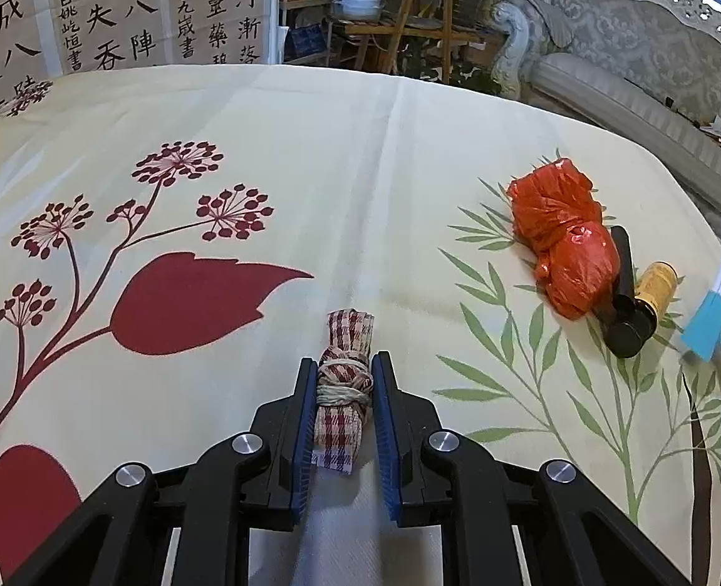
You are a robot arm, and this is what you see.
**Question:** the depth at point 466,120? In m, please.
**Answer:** 0.289 metres.

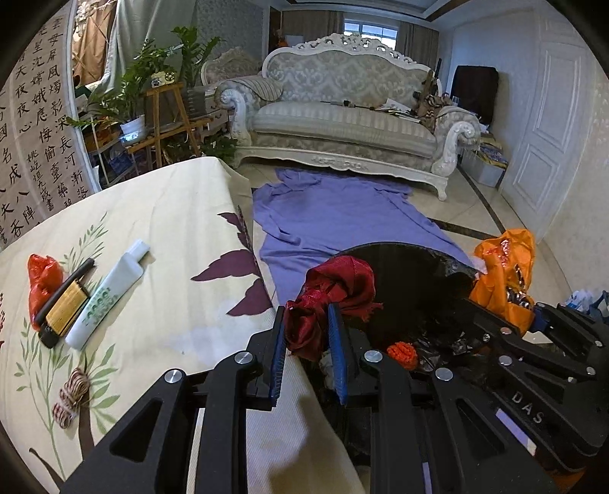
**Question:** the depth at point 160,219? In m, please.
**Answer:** 0.213 metres.

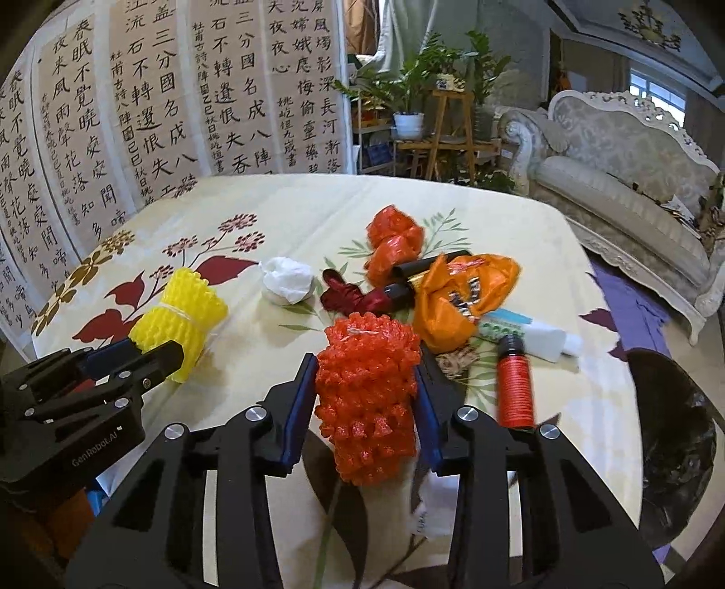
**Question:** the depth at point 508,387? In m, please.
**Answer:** 0.144 metres.

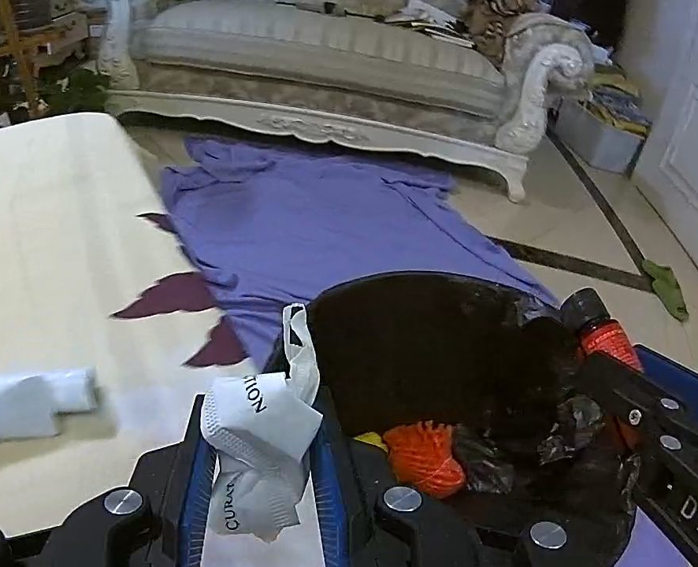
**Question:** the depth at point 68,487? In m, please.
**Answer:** 0.138 metres.

